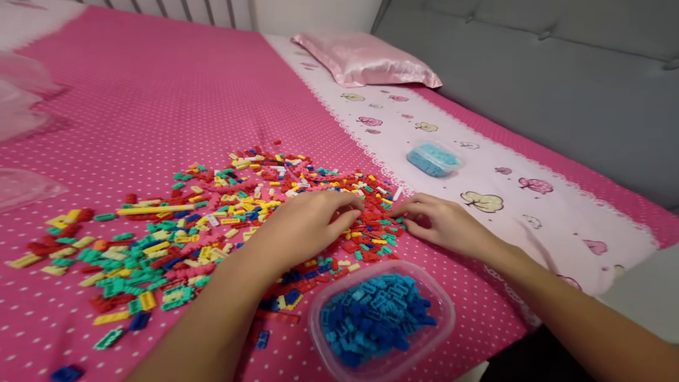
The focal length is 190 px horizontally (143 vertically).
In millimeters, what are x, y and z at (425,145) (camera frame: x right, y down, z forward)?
(190, -131, 437)

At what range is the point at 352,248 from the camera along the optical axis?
23.7 centimetres

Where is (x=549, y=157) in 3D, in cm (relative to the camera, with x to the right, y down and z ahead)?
(60.2, -12.5, 54.9)

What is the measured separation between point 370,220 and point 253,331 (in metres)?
0.20

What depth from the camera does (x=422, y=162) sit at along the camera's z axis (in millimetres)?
425

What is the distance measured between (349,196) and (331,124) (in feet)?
1.25

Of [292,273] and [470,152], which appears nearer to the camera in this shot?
[292,273]

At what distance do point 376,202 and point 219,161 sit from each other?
268mm

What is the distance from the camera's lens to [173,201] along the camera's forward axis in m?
0.25

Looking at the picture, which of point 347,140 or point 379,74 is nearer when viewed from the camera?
point 347,140

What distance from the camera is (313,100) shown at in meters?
0.62

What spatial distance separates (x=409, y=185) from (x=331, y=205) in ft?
0.79

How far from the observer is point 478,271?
0.24 m

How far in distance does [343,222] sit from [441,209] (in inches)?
5.05

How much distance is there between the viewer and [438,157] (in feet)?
1.35

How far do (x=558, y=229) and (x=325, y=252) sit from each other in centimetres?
42.9

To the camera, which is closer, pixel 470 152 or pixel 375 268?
pixel 375 268

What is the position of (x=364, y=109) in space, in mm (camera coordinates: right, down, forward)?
(81, -337, 647)

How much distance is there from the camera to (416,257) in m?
0.24

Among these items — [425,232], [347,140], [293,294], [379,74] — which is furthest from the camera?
[379,74]

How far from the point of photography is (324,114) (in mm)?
559

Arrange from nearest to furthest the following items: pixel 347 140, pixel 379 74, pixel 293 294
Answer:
pixel 293 294 < pixel 347 140 < pixel 379 74

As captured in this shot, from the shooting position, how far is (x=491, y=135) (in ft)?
2.09
